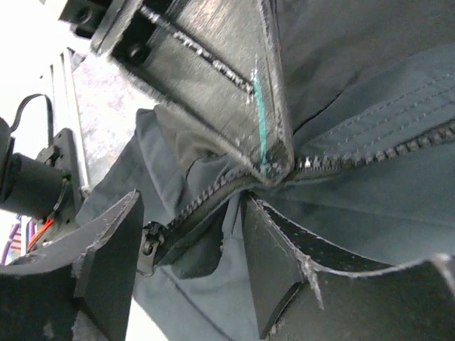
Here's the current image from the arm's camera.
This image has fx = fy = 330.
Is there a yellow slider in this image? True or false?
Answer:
False
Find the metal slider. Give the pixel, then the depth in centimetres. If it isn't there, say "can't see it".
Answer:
(x=150, y=241), 13.7 cm
